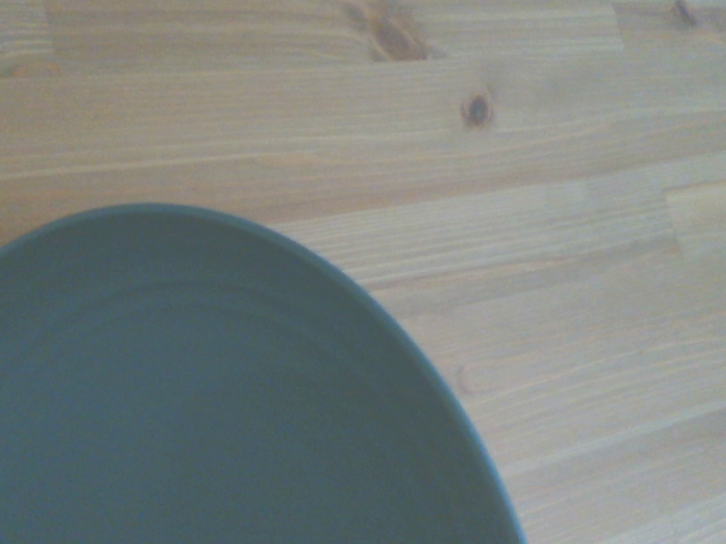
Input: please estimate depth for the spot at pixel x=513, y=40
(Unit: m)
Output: 0.511
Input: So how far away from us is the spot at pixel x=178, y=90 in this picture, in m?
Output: 0.409
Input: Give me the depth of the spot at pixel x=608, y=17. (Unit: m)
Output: 0.551
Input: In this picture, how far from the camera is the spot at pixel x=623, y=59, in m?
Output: 0.548
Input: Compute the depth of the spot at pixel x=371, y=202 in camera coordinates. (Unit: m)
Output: 0.442
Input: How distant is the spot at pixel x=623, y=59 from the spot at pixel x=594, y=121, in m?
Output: 0.055
